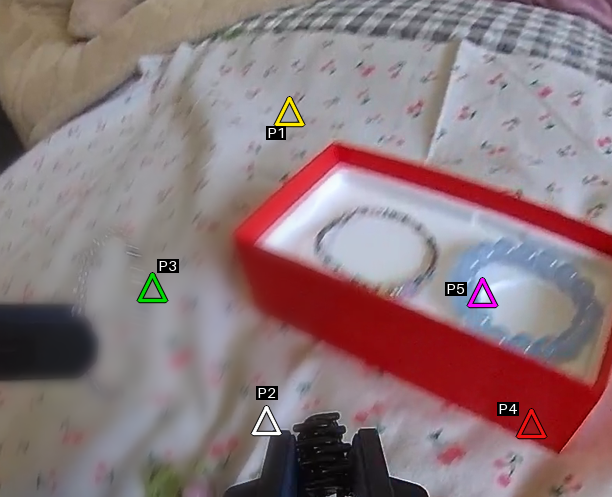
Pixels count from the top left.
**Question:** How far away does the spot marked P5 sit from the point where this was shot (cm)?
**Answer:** 20.4 centimetres.

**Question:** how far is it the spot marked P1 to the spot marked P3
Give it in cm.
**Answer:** 20.9 centimetres.

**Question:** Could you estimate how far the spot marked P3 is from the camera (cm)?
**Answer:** 27.5 centimetres.

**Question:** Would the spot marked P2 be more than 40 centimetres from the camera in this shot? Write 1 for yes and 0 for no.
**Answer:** 0

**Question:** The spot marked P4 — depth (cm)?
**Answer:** 17.6 centimetres.

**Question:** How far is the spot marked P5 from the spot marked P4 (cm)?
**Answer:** 6.2 centimetres.

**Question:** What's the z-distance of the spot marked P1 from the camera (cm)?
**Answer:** 40.9 centimetres.

